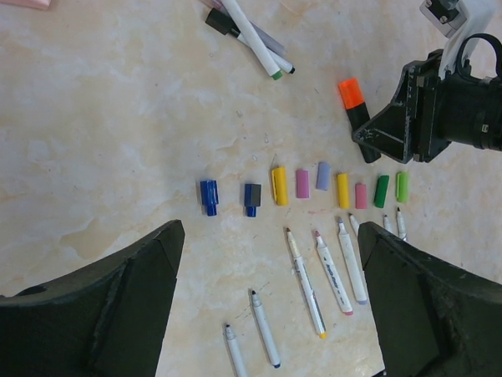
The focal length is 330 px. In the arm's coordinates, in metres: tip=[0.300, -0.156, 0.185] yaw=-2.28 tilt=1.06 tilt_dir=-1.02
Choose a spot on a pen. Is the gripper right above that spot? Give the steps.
Pen: at (297, 259)
Spot straight below the gripper: (185, 227)
Gap right in the picture ≈ 0.121 m
Gap up in the picture ≈ -0.035 m
Picture right, in the arm's axes = (cos(yaw), sin(yaw)) = (cos(-2.28), sin(-2.28)) = (-0.651, -0.759)
Picture up, in the arm's axes = (-sin(yaw), cos(yaw)) = (0.759, -0.651)
Move = gap right × picture right + gap up × picture up = 0.121 × (-0.651, -0.759) + (-0.035) × (0.759, -0.651) = (-0.105, -0.069) m
Goal = tip + move = (0.300, -0.156) + (-0.105, -0.069) = (0.195, -0.225) m
Length of the move = √((-0.105)² + (-0.069)²) = 0.126 m
Lined up (within 0.02 m)? 0.126 ≥ 0.02, so no
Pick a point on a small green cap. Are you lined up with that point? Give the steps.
Small green cap: at (379, 198)
Spot straight below the gripper: (185, 227)
Gap right in the picture ≈ 0.242 m
Gap up in the picture ≈ 0.036 m
Picture right, in the arm's axes = (cos(yaw), sin(yaw)) = (cos(-2.28), sin(-2.28)) = (-0.651, -0.759)
Picture up, in the arm's axes = (-sin(yaw), cos(yaw)) = (0.759, -0.651)
Move = gap right × picture right + gap up × picture up = 0.242 × (-0.651, -0.759) + 0.036 × (0.759, -0.651) = (-0.130, -0.207) m
Goal = tip + move = (0.300, -0.156) + (-0.130, -0.207) = (0.170, -0.363) m
Length of the move = √((-0.130)² + (-0.207)²) = 0.244 m
Lined up (within 0.02 m)? 0.244 ≥ 0.02, so no
